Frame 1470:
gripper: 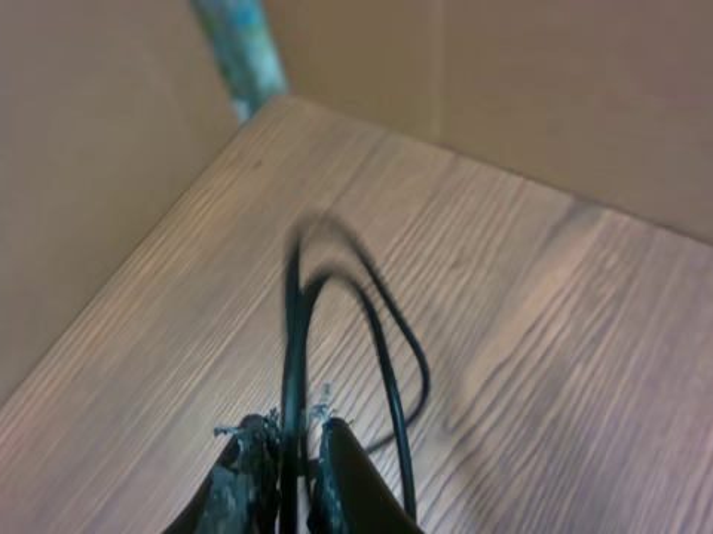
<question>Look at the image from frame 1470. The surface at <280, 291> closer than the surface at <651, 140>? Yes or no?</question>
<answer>no</answer>
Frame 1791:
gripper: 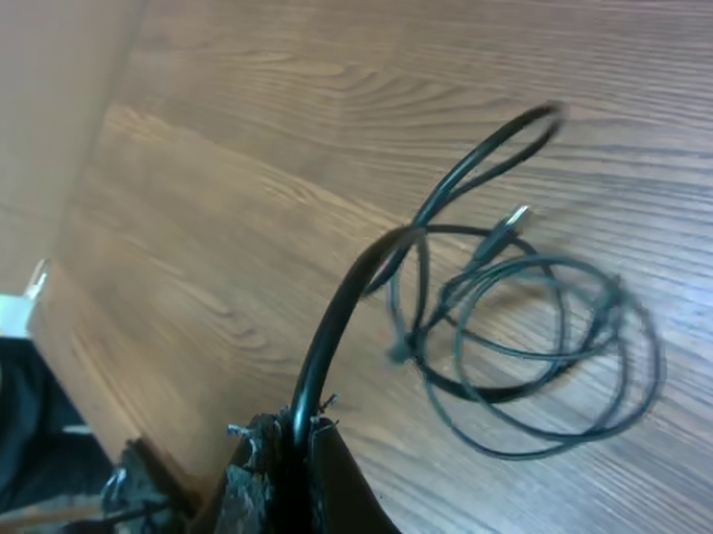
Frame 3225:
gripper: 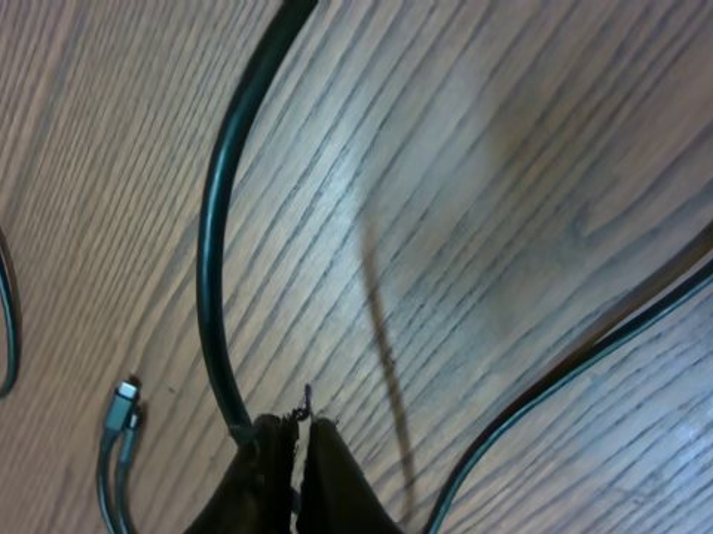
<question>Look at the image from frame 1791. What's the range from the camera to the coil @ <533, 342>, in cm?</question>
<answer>35.1</answer>
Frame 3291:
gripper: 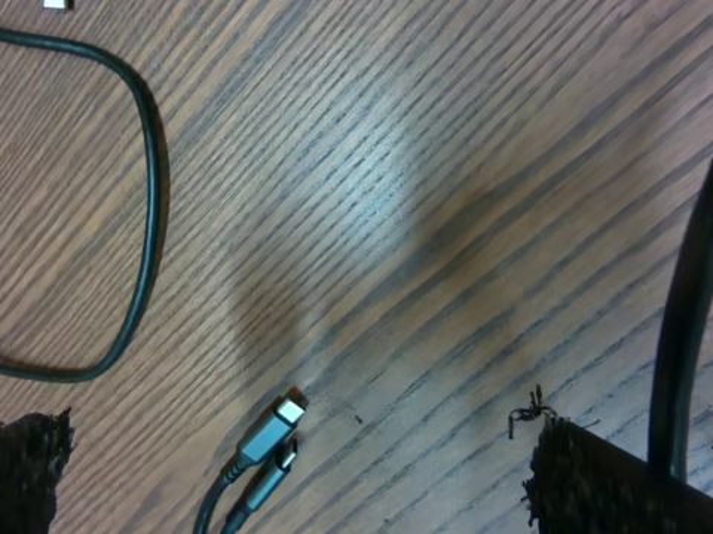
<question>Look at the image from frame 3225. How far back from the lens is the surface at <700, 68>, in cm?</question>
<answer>15.3</answer>
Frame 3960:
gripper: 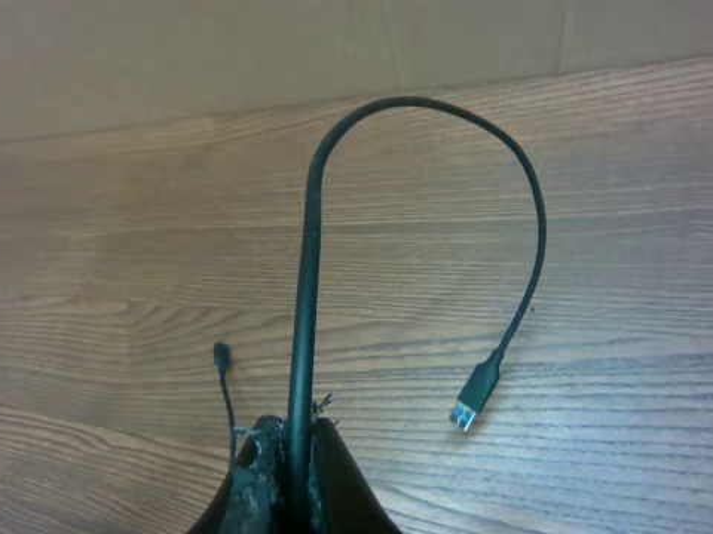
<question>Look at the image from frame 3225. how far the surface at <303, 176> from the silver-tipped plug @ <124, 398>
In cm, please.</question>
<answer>14.0</answer>
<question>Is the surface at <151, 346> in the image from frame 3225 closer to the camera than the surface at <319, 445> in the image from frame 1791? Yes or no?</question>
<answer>no</answer>
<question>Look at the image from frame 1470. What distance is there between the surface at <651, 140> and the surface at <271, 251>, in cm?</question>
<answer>34.4</answer>
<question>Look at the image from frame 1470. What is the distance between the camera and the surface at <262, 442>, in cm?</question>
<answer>7.7</answer>
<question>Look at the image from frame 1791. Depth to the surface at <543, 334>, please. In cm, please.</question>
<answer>34.8</answer>
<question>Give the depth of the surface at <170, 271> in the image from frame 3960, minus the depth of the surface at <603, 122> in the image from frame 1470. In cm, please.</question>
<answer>6.9</answer>
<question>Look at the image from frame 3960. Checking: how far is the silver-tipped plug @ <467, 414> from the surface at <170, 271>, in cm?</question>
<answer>31.3</answer>
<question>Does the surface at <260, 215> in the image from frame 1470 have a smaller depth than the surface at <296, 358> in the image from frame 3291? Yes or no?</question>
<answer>no</answer>
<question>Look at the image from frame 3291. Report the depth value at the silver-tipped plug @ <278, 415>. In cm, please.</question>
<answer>16.6</answer>
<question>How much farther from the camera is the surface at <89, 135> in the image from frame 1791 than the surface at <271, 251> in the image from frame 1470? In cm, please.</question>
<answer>26.2</answer>
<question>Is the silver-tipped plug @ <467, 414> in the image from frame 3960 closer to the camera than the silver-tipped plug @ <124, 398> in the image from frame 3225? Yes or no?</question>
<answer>no</answer>
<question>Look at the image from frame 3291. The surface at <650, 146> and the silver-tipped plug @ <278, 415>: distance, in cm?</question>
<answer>14.0</answer>
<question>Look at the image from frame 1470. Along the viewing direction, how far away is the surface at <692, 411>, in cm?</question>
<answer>38.9</answer>
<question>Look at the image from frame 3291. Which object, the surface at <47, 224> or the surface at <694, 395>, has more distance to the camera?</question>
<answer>surface at <47, 224></answer>
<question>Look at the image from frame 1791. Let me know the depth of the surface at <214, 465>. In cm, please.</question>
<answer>49.2</answer>
